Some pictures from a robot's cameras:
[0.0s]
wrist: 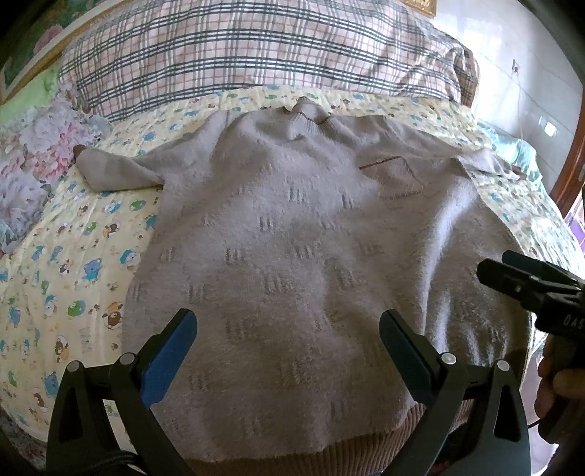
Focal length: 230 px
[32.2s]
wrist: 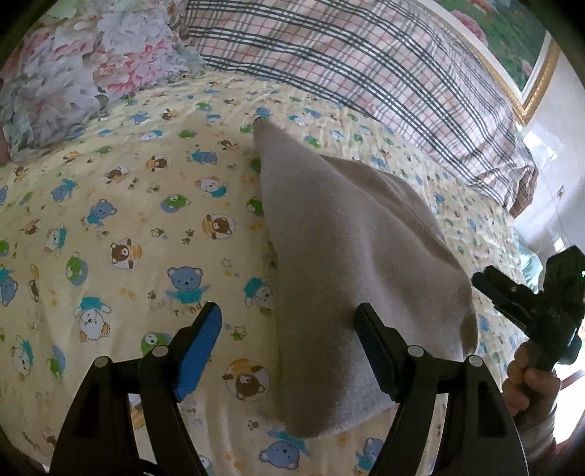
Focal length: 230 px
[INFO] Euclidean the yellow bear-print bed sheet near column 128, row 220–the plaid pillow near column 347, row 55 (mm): 515
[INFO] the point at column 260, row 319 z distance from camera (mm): 163
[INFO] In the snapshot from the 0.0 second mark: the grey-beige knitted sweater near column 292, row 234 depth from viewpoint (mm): 219
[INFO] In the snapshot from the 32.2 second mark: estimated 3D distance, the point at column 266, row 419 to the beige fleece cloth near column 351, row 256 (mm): 124
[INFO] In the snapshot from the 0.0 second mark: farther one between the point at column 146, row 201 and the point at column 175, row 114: point at column 175, row 114
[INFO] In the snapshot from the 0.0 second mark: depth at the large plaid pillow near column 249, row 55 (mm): 406
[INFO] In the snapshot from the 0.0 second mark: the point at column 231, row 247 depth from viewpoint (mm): 202
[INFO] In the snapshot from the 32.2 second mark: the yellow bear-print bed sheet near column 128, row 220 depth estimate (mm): 164
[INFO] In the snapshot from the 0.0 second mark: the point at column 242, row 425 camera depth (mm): 116
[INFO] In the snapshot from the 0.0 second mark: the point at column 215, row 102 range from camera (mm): 427
